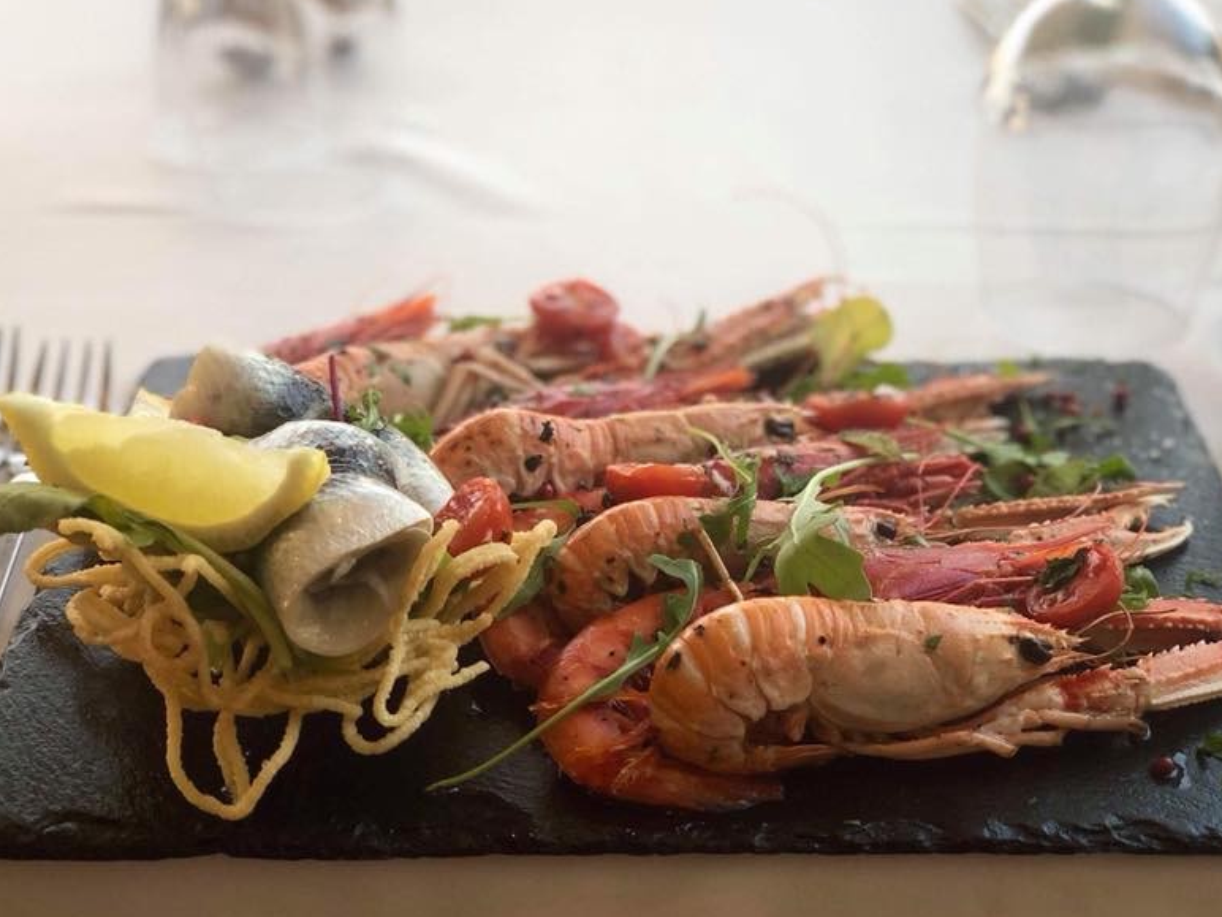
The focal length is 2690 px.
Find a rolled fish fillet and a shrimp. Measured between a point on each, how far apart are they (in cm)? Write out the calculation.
Rolled fish fillet: pixel (369, 456), depth ≈ 56.0 cm
Shrimp: pixel (914, 683), depth ≈ 54.5 cm
Offset in the image plane ≈ 12.1 cm
Depth offset = 56.0 - 54.5 = 1.5 cm
Straight-line distance = √(offset in the image plane² + depth offset²) = √(12.1² + 1.5²) = 12.2 cm
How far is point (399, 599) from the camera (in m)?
0.54
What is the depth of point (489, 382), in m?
0.68
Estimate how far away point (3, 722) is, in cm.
55.4
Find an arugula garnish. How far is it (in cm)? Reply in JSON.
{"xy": [125, 521], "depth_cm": 54.4}
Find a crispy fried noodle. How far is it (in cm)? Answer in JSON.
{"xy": [244, 667], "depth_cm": 54.5}
